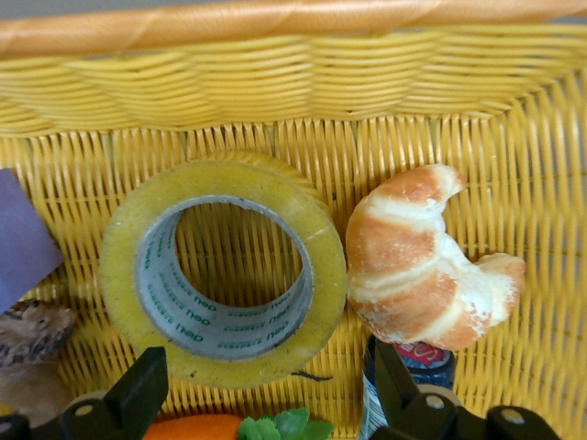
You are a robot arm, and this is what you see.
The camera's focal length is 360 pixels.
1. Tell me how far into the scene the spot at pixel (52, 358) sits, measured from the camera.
0.203m
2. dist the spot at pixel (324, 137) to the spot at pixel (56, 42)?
0.119m
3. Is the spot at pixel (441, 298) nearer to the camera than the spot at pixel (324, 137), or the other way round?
the spot at pixel (441, 298)
